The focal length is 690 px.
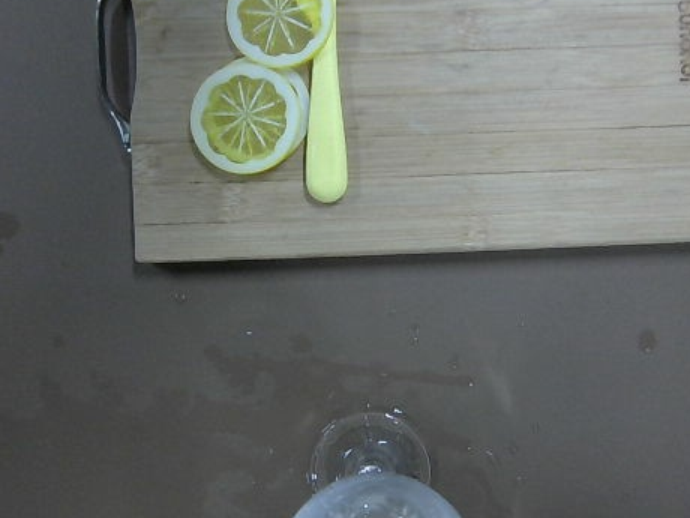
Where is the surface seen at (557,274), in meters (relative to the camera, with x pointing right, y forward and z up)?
(0.121, 0.390, -0.009)

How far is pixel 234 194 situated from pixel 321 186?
4.8cm

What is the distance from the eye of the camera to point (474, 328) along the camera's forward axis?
39.2 centimetres

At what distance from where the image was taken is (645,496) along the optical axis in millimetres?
388

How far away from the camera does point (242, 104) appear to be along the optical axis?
37.2 centimetres

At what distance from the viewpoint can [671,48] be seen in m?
0.373

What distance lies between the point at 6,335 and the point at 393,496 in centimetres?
26.4

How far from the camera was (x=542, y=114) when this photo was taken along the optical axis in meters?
0.375

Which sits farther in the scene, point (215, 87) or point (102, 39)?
point (102, 39)

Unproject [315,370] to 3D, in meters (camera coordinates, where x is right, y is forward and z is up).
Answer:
(-0.016, 0.394, -0.063)

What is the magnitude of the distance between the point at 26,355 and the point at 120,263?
0.074 m

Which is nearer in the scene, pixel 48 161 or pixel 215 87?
pixel 215 87

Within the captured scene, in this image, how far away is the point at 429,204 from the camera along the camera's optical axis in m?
0.377

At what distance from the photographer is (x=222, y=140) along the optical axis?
1.224 ft

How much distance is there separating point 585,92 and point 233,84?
19.1cm

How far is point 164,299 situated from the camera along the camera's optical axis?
1.304ft

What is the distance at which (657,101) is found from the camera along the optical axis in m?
0.373

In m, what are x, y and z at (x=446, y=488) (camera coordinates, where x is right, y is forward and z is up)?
(0.058, 0.391, -0.131)

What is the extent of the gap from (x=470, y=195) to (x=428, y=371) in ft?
0.334

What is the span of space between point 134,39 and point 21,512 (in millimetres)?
275
